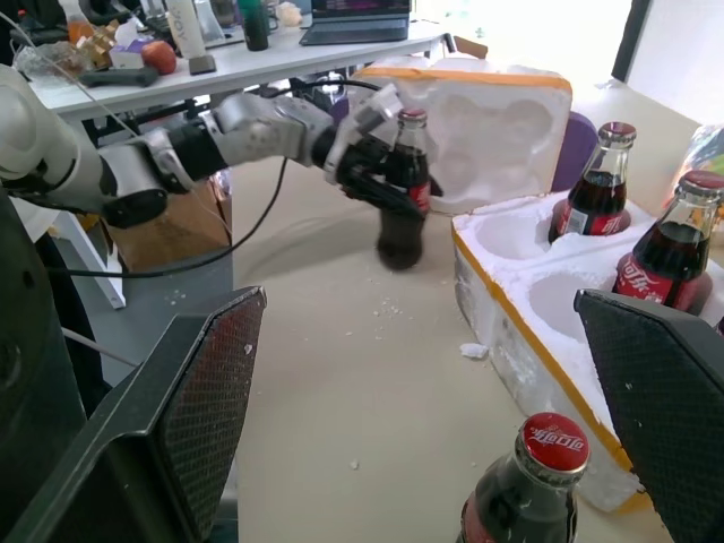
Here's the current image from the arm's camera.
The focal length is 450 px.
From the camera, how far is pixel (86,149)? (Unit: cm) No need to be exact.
38 centimeters
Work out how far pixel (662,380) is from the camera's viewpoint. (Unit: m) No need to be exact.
0.07 meters
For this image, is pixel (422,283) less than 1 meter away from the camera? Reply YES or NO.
YES
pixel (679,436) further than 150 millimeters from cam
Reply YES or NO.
NO
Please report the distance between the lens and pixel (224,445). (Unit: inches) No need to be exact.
3 inches
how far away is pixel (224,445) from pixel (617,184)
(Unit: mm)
400 millimeters
